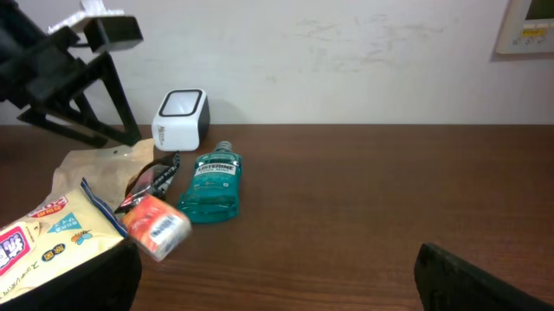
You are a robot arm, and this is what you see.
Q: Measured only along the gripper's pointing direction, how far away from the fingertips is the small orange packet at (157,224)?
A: 187 mm more.
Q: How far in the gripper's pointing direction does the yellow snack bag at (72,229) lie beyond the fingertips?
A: 157 mm forward.
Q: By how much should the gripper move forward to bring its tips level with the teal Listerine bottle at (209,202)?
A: About 224 mm along the axis.
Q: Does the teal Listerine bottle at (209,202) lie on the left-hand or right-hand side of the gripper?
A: Left.
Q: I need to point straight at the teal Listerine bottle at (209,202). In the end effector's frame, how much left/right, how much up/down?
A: The gripper should go 84 mm left and 131 mm down.
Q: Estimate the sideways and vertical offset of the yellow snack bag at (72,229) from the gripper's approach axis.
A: The sideways and vertical offset from the gripper's axis to the yellow snack bag at (72,229) is 211 mm left and 120 mm down.
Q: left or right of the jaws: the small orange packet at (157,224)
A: Left!
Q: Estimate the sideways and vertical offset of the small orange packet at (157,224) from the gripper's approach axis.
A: Aligning the claw with the small orange packet at (157,224) in the tool frame takes 136 mm left and 135 mm down.
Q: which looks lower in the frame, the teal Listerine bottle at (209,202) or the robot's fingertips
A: The robot's fingertips are lower in the frame.
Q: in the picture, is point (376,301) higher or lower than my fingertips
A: In the picture, point (376,301) appears lower than the fingertips.
